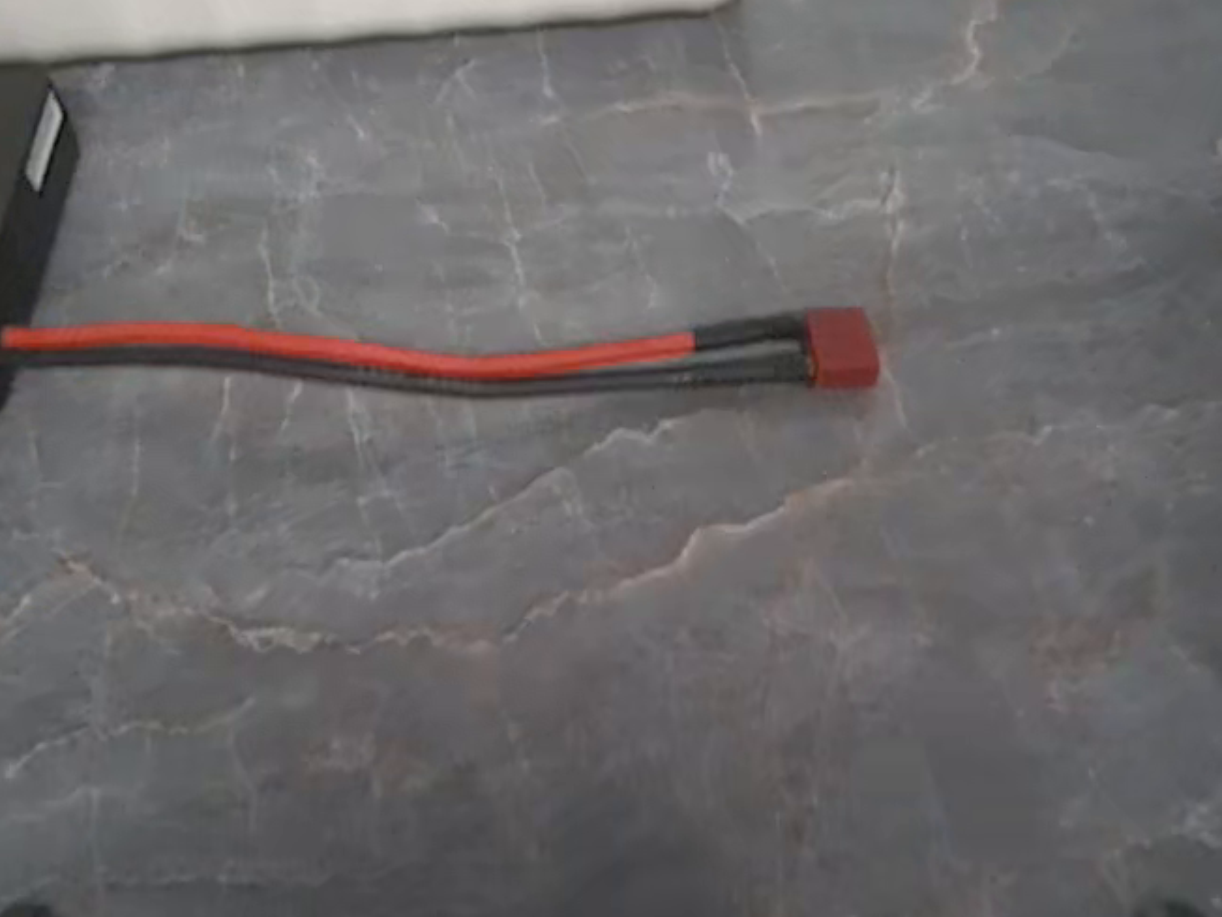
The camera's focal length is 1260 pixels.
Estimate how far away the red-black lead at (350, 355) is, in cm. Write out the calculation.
Physical span ≈ 14.8 cm
Endpoints: (2, 359), (878, 349)
Span in pixels = √((878 − 2)² + (359 − 349)²) = 876 px
Depth = focal length × physical span ÷ span in pixels = 1260 × 14.8 ÷ 876 = 21.3 cm
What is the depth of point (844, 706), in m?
0.176
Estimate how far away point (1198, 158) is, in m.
0.243
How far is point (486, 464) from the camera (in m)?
0.203
